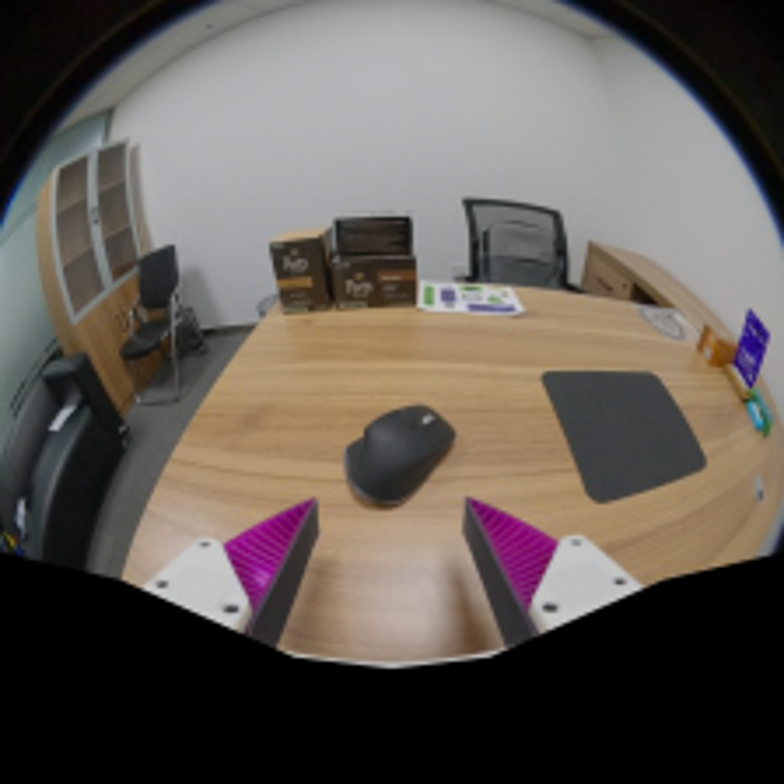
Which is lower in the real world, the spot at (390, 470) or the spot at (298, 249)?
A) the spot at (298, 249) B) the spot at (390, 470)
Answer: B
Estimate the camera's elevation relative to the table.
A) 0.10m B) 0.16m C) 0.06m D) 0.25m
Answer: D
